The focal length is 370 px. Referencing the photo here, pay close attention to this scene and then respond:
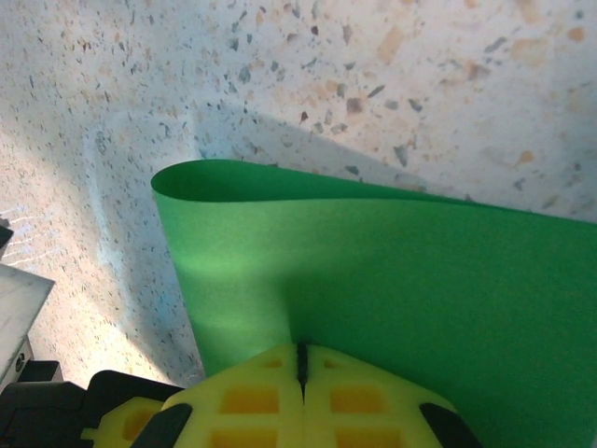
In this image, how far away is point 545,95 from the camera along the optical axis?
48 millimetres

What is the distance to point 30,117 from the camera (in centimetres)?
17.9

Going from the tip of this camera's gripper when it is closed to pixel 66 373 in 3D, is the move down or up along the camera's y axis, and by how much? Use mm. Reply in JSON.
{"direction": "down", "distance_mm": 85}

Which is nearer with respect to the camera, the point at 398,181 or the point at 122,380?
the point at 398,181

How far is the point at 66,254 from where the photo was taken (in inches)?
7.99

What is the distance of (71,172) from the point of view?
0.16 meters

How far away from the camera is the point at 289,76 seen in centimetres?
7.3

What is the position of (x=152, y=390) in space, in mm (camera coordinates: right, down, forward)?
(-48, 53, 119)

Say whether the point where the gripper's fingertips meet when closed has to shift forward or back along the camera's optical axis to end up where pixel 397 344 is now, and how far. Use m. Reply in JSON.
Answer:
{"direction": "back", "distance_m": 0.021}

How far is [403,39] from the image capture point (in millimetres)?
58

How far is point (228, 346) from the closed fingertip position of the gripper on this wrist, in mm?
25

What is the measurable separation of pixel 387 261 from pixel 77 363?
0.907ft

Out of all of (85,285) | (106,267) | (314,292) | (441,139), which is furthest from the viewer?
(85,285)

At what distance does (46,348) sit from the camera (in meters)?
0.32

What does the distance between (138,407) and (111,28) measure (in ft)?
0.38

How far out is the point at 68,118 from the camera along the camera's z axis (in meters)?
0.15

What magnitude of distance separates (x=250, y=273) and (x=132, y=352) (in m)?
0.13

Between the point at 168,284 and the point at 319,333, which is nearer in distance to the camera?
the point at 319,333

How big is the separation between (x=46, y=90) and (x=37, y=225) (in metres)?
0.10

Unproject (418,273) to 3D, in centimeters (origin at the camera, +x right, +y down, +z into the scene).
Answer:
(2.1, 0.8, 6.4)

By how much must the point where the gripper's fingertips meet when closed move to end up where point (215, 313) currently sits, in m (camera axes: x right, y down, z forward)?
(-0.025, -0.011, 0.007)

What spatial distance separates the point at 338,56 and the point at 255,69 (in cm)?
2.1

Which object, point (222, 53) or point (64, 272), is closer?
point (222, 53)

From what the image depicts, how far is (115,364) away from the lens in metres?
0.20

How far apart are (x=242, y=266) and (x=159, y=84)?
5.8 cm

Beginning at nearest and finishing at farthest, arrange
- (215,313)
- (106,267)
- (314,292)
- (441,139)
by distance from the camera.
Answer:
(441,139), (314,292), (215,313), (106,267)

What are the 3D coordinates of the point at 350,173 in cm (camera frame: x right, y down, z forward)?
(1.0, -1.1, 7.1)
